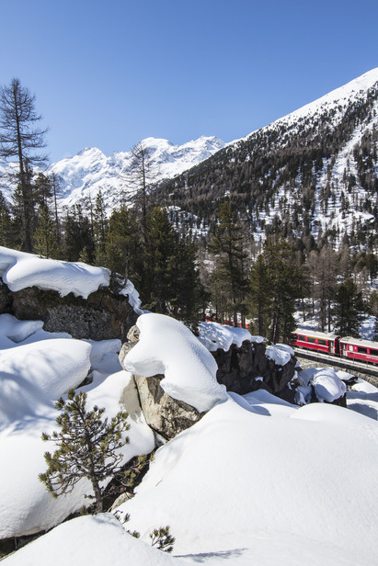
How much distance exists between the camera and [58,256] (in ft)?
75.6

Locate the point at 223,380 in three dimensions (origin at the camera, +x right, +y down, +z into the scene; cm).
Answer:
(204, 593, 1932)

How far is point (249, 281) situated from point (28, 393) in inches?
879

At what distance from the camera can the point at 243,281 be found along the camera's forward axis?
85.2 ft

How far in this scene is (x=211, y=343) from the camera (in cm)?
1887

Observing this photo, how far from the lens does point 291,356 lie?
24822mm

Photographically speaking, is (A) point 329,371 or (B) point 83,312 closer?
(B) point 83,312

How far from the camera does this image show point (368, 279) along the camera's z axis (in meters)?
76.8

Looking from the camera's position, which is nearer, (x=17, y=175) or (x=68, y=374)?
(x=68, y=374)

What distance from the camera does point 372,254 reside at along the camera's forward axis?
264ft

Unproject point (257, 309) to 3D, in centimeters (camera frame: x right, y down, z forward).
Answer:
(669, 248, 3090)

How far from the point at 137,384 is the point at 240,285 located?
17294 millimetres

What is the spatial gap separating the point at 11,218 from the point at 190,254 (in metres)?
23.0

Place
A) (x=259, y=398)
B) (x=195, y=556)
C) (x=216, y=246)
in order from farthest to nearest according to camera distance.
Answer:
(x=216, y=246), (x=259, y=398), (x=195, y=556)

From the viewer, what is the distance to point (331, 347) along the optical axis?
123 feet

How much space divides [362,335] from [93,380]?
175 feet

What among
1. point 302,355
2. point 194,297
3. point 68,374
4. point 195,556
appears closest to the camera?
point 195,556

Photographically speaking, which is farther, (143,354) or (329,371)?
(329,371)

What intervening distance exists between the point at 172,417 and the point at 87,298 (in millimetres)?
6807

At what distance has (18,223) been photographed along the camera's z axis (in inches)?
1113

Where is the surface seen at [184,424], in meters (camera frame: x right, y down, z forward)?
(-0.16, 4.00, 9.05)

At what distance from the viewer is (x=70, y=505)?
6716 millimetres

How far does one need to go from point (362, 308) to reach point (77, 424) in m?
46.5
